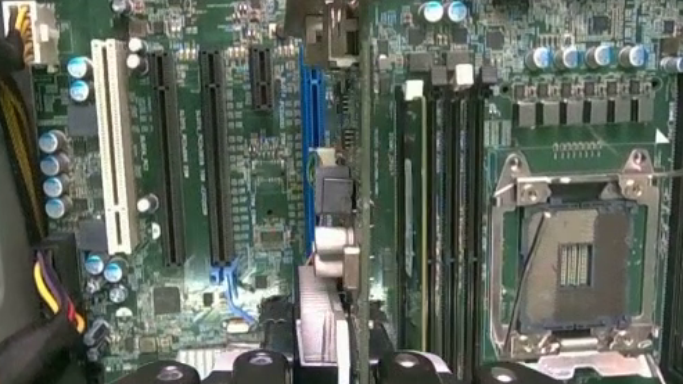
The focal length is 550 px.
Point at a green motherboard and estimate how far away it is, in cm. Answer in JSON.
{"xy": [209, 0], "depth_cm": 22.3}
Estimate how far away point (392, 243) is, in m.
0.237
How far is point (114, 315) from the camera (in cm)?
23.9
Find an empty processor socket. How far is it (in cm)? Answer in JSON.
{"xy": [571, 264], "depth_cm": 24.4}
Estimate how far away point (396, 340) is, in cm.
24.1
